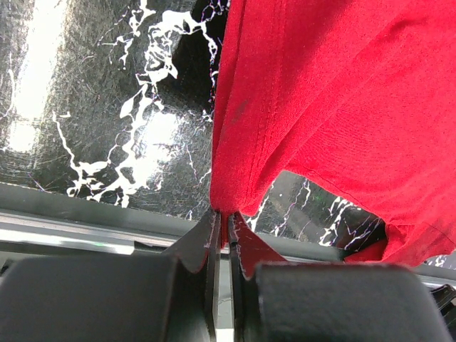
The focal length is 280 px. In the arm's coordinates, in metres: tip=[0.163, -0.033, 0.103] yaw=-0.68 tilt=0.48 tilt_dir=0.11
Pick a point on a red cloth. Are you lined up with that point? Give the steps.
Red cloth: at (336, 90)
Spot straight below the gripper: (186, 141)
Gap right in the picture ≈ 0.124 m
Gap up in the picture ≈ 0.037 m
Picture right, in the arm's axes = (cos(yaw), sin(yaw)) = (cos(-0.68), sin(-0.68)) = (0.778, -0.629)
Picture up, in the arm's axes = (-sin(yaw), cos(yaw)) = (0.629, 0.778)
Move = gap right × picture right + gap up × picture up = 0.124 × (0.778, -0.629) + 0.037 × (0.629, 0.778) = (0.120, -0.049) m
Target = tip + move = (0.163, -0.033) + (0.120, -0.049) = (0.283, -0.082) m
Distance to move = √(0.120² + (-0.049)²) = 0.130 m
Lined up (within 0.02 m)? 0.130 ≥ 0.02, so no
